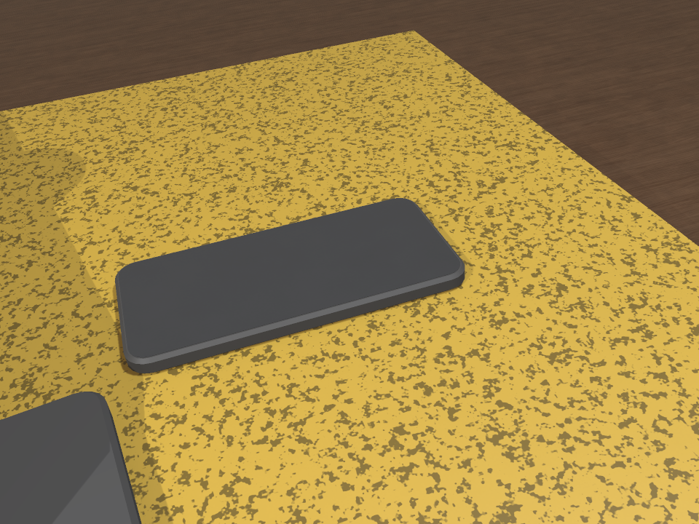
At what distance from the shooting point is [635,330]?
284 mm

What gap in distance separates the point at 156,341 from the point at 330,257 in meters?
0.084

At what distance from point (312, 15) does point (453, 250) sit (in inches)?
99.35

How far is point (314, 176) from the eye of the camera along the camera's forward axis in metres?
0.400

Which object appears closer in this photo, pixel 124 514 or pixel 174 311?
pixel 124 514

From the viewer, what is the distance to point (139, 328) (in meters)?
0.295

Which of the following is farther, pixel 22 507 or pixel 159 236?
pixel 159 236

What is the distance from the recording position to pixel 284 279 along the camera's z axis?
31.4cm

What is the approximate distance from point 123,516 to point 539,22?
8.130 ft

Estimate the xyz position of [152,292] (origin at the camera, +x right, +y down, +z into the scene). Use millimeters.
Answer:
(-85, 13, 314)

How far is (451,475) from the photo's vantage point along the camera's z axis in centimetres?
23.6

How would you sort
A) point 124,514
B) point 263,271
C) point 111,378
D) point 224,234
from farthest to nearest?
point 224,234
point 263,271
point 111,378
point 124,514

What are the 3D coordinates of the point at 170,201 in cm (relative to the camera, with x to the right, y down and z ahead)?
(-9.6, -3.2, 39.0)

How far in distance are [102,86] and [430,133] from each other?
6.799 ft

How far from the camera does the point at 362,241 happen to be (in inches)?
13.08

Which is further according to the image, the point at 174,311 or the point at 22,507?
the point at 174,311

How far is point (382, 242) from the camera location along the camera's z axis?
330 millimetres

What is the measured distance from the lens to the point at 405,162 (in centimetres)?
40.5

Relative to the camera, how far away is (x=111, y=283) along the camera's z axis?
33.5 centimetres

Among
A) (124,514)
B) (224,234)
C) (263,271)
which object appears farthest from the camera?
(224,234)

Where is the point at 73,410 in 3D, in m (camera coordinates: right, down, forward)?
(-0.097, 0.052, 0.256)

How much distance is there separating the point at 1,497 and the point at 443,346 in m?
0.162

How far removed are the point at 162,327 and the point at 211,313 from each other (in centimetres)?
2.0
